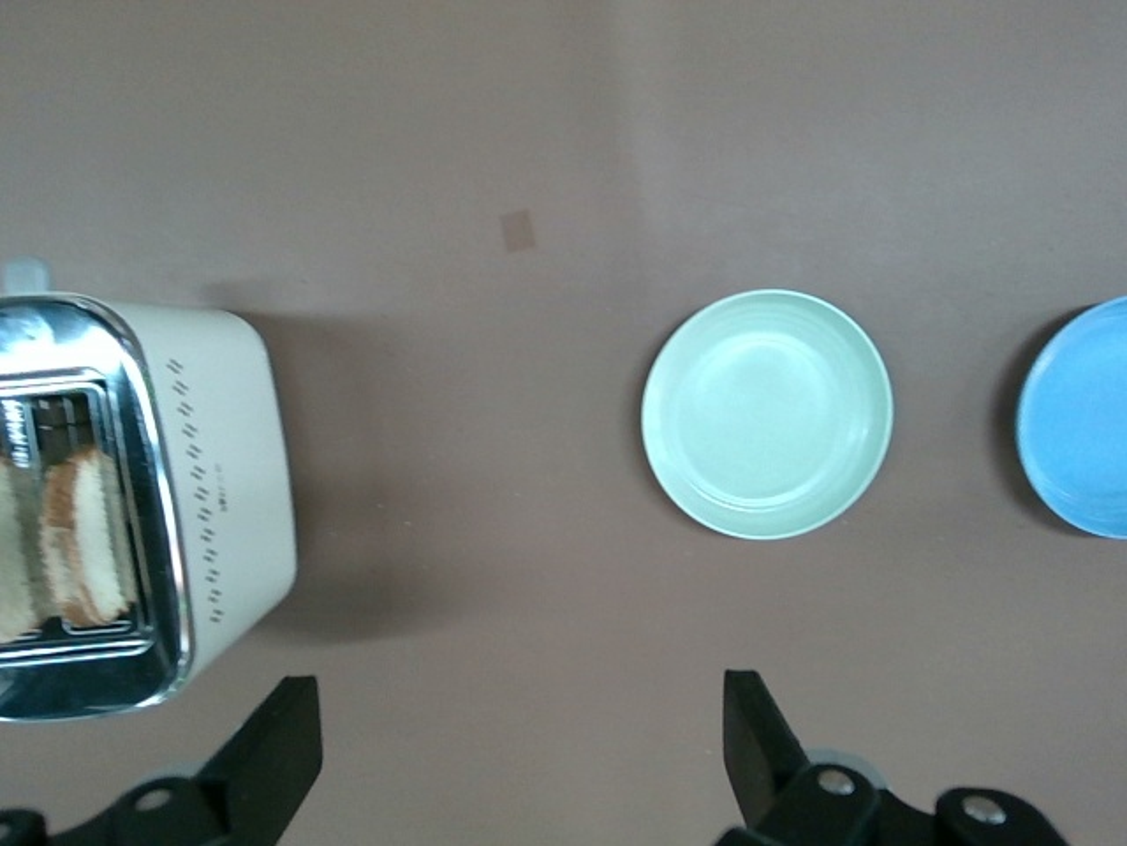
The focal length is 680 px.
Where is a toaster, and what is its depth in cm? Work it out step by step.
Position in the image: (147, 510)
Edge pixels: (147, 305), (147, 704)
Size in pixels = 704 - 305 = 399 px
True size ≈ 23.8 cm
Depth = focal length × true size / size in pixels = 680 × 23.8 / 399 = 40.6 cm
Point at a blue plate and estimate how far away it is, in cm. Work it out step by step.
Position in the image: (1075, 395)
Edge pixels: (1071, 321), (1071, 522)
Size in pixels = 522 - 321 = 201 px
True size ≈ 16.4 cm
Depth = focal length × true size / size in pixels = 680 × 16.4 / 201 = 55.5 cm
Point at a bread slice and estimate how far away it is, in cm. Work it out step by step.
Position in the image: (88, 564)
Edge pixels: (70, 458), (98, 625)
Size in pixels = √((98 - 70)² + (625 - 458)²) = 169 px
True size ≈ 9.7 cm
Depth = focal length × true size / size in pixels = 680 × 9.7 / 169 = 39.0 cm
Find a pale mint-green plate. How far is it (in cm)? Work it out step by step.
Position in the image: (768, 392)
Edge pixels: (766, 289), (766, 538)
Size in pixels = 538 - 289 = 249 px
True size ≈ 20.0 cm
Depth = focal length × true size / size in pixels = 680 × 20.0 / 249 = 54.6 cm
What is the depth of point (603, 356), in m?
0.557
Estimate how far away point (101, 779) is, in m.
0.595
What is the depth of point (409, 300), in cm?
55.0
